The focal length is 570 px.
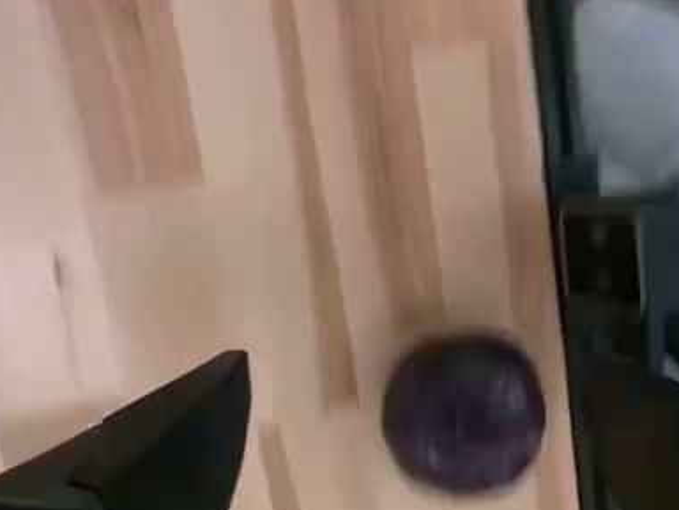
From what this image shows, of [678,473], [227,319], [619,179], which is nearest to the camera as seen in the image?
[678,473]

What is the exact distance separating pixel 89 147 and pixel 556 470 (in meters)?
0.240

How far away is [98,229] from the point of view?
0.208 m

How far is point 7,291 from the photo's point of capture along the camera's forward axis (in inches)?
8.02

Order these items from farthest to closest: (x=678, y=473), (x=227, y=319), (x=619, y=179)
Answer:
(x=619, y=179)
(x=227, y=319)
(x=678, y=473)

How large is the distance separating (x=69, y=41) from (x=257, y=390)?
14.2 centimetres

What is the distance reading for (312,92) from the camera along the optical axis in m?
0.221

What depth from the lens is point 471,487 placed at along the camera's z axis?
0.643ft

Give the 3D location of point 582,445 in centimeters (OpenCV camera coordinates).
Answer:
(11.4, 8.9, 26.0)

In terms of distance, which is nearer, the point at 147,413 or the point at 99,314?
the point at 147,413

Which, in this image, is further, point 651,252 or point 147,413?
point 651,252

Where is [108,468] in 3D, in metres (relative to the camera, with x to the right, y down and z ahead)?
(-0.026, 0.024, 0.064)

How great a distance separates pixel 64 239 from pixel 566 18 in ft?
0.715

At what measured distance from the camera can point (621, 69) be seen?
24.7 centimetres

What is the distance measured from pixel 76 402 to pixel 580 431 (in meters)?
0.216

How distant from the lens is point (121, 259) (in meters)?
0.211

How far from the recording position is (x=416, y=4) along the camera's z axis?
0.227m

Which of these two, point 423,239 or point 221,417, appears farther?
point 423,239

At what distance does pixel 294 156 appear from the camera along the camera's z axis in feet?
0.727

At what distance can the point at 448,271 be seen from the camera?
0.239 meters

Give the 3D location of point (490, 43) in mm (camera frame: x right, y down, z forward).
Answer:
(62, -86, 235)

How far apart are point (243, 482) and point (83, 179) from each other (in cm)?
13.0

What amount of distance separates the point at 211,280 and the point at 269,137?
58 mm
